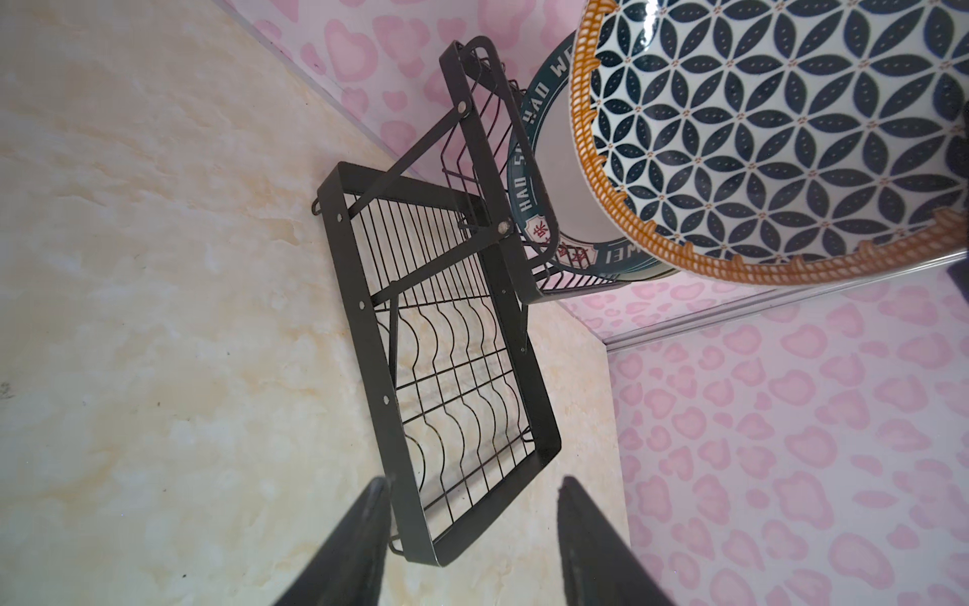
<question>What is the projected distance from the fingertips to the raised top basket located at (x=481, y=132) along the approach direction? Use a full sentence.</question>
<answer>Moving straight along its axis, the tool tip reaches the level of the raised top basket located at (x=481, y=132) after 8.7 inches.</answer>
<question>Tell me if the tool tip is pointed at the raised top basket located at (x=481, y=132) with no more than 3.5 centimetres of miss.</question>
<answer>no</answer>
